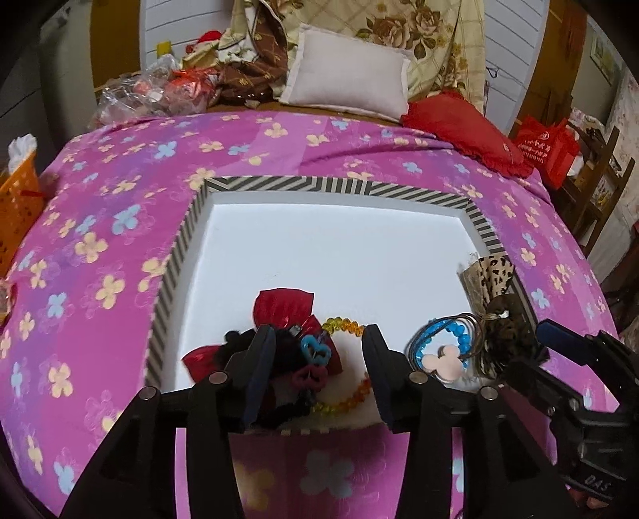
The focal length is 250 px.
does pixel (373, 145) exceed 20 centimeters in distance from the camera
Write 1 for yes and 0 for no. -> 1
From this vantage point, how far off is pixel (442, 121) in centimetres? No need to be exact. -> 53 centimeters
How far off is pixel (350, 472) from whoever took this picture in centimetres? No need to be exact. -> 12 centimeters
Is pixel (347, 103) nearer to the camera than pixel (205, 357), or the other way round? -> pixel (205, 357)
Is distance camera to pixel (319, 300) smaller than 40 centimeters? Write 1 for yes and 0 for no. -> 1
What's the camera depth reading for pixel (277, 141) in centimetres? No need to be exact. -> 37 centimeters
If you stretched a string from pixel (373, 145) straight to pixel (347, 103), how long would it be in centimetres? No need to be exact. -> 38 centimeters
